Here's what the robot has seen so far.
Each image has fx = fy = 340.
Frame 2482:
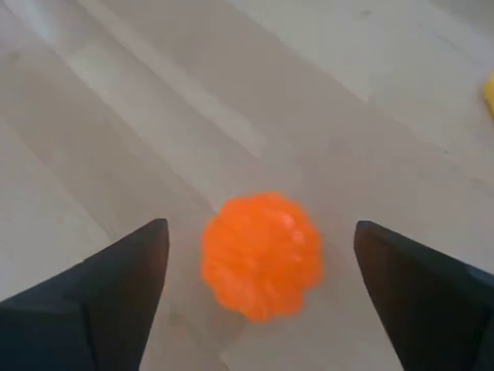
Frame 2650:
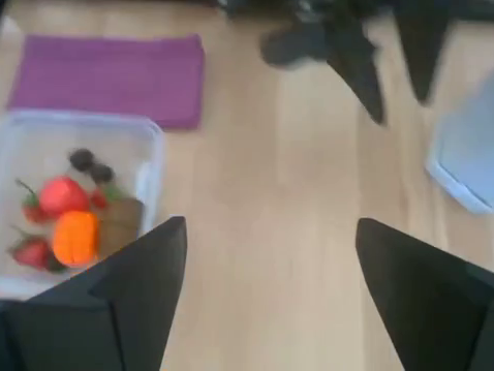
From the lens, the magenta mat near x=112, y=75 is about four hundred fourteen millimetres away.
